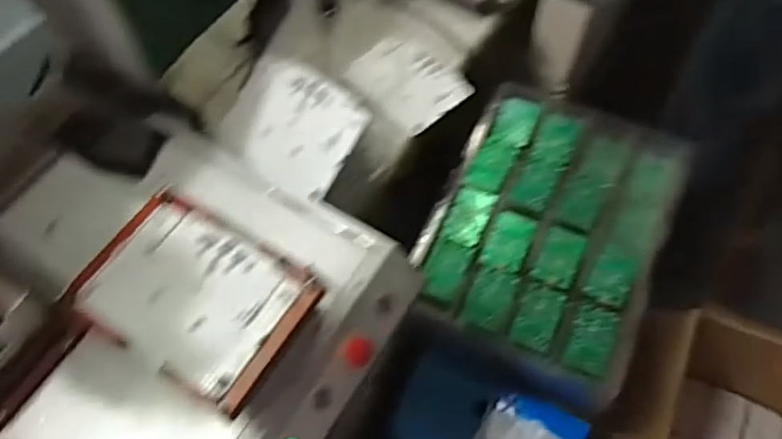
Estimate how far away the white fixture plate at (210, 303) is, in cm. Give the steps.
Endpoints: (110, 241), (279, 354)
True size ≈ 20.4 cm
Apparent size = √((279 - 110)² + (354 - 241)²) = 203 px
Focal length ≈ 600 px
Depth = focal length × true size / apparent size = 600 × 20.4 / 203 = 60.3 cm
